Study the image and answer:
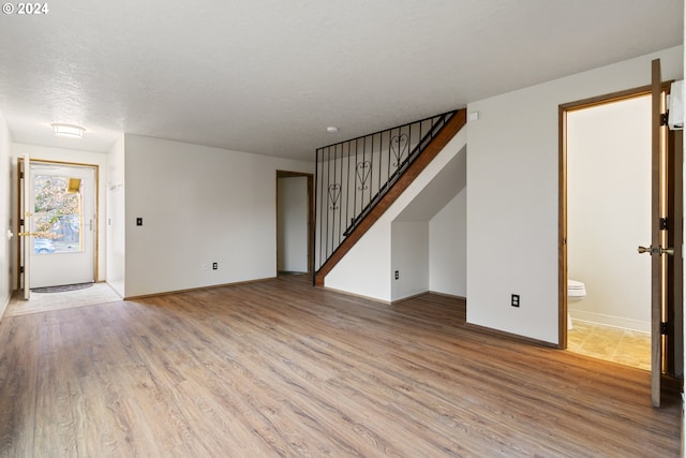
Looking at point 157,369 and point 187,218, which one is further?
point 187,218

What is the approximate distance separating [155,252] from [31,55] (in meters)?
2.95

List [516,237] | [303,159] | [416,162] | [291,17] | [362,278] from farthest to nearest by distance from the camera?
[303,159] > [362,278] > [416,162] > [516,237] > [291,17]

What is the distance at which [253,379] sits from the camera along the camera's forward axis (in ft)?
7.41

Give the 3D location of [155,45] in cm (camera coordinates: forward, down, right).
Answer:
(216, -123, -126)

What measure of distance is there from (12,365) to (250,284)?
125 inches

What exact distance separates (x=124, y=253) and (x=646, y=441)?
5380mm

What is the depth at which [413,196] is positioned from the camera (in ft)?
12.8

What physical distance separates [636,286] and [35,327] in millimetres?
6227

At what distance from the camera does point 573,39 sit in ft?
6.96

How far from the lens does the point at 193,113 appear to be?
3.55 meters

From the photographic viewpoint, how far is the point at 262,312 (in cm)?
387

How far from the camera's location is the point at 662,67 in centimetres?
229

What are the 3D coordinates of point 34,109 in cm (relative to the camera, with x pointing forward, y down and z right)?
(340, -126, -326)

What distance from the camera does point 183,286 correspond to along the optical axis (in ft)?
16.3

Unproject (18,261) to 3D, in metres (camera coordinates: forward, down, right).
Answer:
(4.95, 0.50, -5.00)

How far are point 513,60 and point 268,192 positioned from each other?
4465 millimetres

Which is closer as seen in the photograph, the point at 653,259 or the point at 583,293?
the point at 653,259

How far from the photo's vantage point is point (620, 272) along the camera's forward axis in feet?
11.3

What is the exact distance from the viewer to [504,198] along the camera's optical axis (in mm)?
3057

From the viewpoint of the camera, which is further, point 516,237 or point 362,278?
point 362,278

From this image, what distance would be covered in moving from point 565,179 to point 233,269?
4804mm

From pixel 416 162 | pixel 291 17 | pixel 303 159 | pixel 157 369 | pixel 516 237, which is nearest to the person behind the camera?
pixel 291 17
